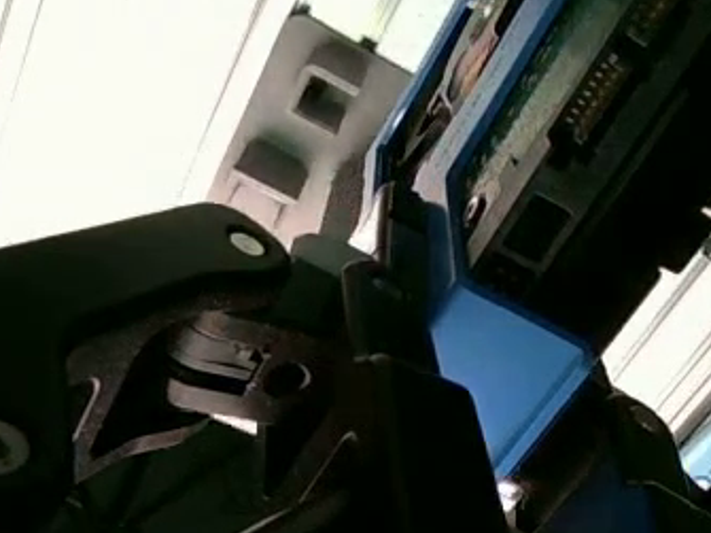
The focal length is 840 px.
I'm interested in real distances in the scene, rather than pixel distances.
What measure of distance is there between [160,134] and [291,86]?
0.275 feet

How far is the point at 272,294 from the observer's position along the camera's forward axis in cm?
11.3

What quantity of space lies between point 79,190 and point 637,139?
1.456 ft

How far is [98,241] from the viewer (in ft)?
0.320

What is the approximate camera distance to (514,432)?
5.10 inches

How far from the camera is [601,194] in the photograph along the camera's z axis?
122 millimetres

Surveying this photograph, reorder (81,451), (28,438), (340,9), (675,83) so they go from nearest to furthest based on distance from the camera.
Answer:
(28,438), (81,451), (675,83), (340,9)

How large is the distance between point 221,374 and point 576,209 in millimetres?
57

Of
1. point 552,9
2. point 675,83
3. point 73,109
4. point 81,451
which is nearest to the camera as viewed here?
point 81,451

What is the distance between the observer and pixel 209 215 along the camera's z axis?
0.113 m

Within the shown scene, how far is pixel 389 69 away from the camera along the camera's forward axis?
0.462 metres

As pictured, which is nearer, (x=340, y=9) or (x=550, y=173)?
(x=550, y=173)

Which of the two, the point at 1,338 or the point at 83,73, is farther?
the point at 83,73

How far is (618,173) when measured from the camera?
12.1 centimetres

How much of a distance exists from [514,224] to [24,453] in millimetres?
79

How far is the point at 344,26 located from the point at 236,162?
93 mm

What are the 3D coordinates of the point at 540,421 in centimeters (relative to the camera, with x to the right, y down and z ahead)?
(2.9, 2.4, 12.8)

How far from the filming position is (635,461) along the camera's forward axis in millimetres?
114

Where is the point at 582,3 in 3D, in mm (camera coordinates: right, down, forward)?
(37, -43, 139)

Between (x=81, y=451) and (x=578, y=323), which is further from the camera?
(x=578, y=323)

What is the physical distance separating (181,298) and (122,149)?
42.3 cm

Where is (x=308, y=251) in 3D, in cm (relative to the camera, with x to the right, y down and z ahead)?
(-0.7, -0.2, 12.8)

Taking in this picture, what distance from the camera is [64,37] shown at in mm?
474
